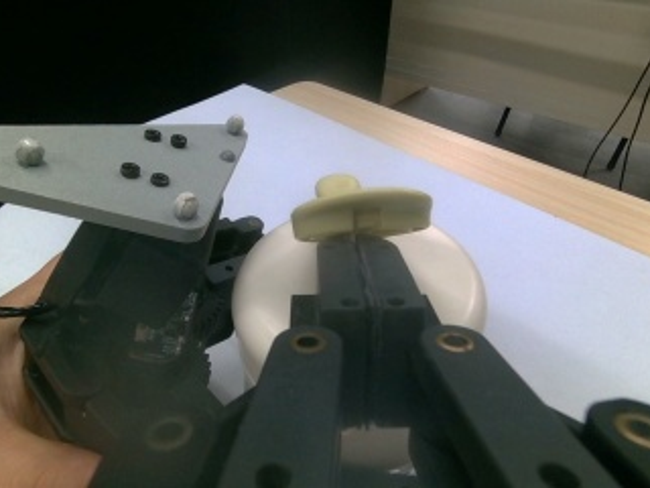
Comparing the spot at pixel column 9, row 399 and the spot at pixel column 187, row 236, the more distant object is the spot at pixel column 9, row 399.
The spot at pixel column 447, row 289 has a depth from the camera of 12.9cm.
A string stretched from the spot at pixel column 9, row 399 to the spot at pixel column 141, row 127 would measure 9.2cm.
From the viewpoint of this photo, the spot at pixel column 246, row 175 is 39.3cm away.
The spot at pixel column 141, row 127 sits 12.0cm from the camera.
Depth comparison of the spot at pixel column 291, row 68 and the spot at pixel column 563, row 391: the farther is the spot at pixel column 291, row 68.
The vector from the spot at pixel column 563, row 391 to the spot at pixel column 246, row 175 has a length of 28.7cm.
